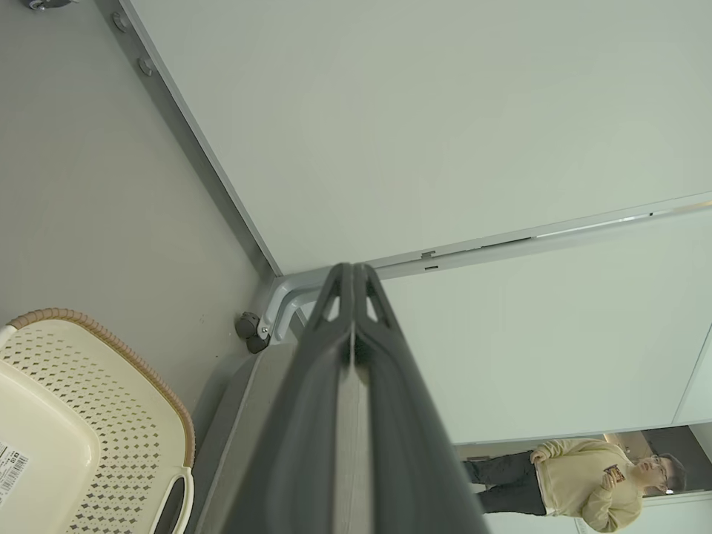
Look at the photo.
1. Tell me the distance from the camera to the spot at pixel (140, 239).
About 650 millimetres.
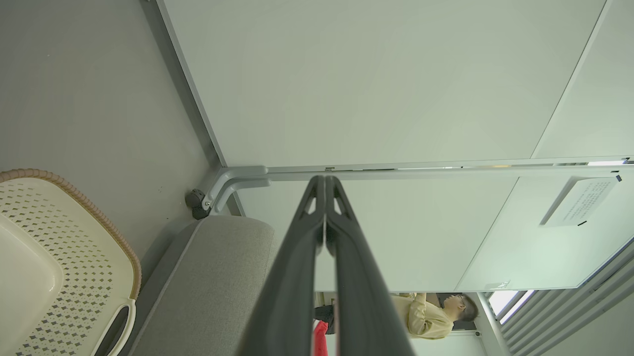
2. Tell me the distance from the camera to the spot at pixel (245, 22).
About 637 millimetres.
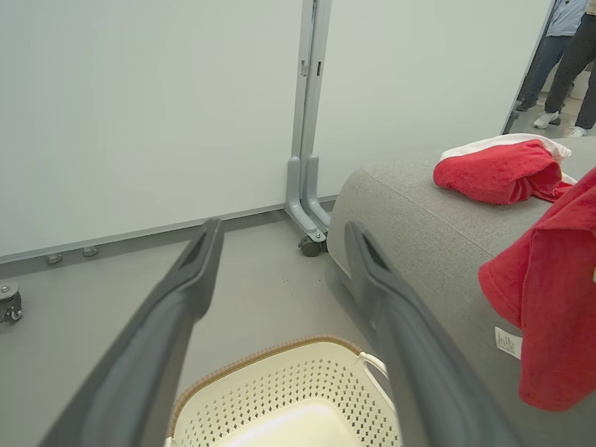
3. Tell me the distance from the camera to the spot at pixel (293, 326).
About 688 millimetres.
